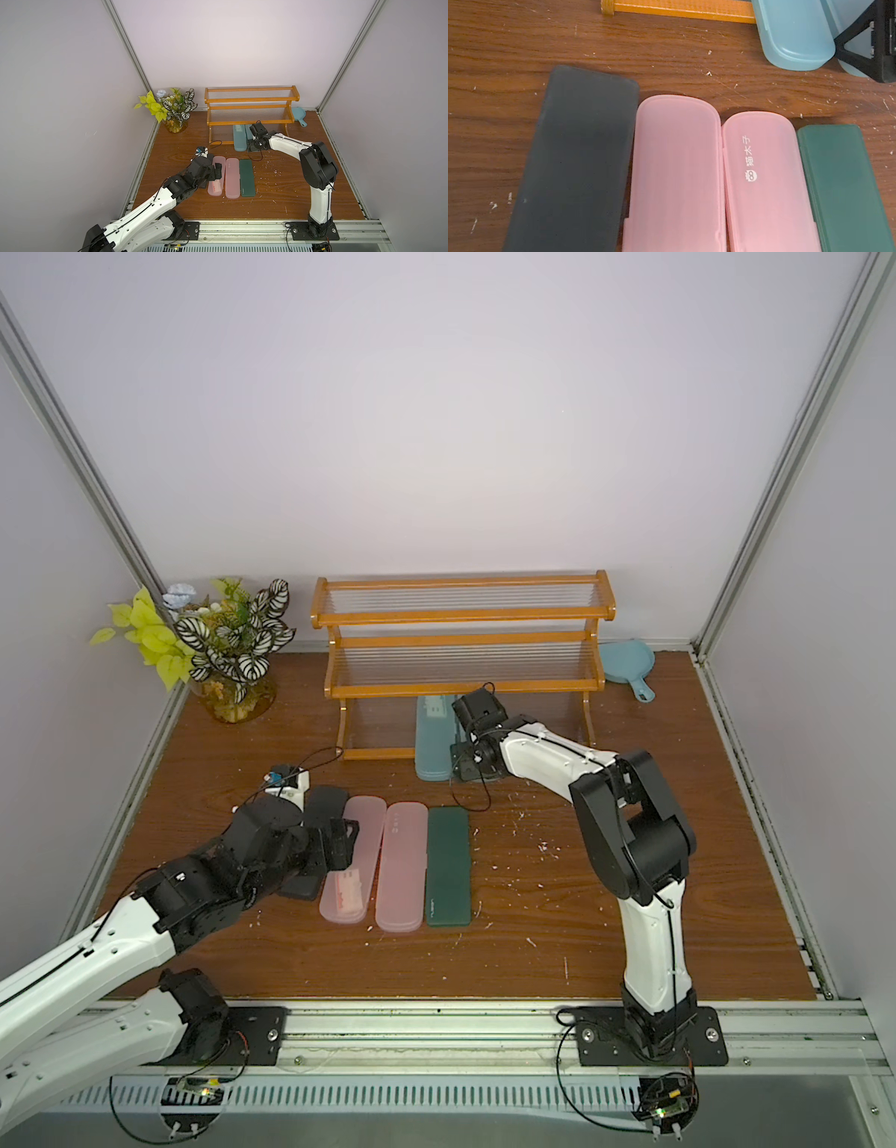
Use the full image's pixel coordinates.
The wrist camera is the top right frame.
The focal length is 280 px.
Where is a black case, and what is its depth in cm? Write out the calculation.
Position in the image: (576, 181)
Edge pixels: (516, 196), (622, 217)
Apparent size = √((622 − 516)² + (217 − 196)²) = 108 px
Physical size ≈ 7.0 cm
Distance from the camera = focal length × physical size ÷ apparent size = 280 × 7.0 ÷ 108 = 18.1 cm
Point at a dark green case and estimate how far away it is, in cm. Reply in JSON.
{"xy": [845, 189], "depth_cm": 25.6}
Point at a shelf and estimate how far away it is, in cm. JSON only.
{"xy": [680, 6], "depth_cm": 27.6}
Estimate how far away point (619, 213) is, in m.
0.195
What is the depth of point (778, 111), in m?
0.297
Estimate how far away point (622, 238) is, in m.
0.202
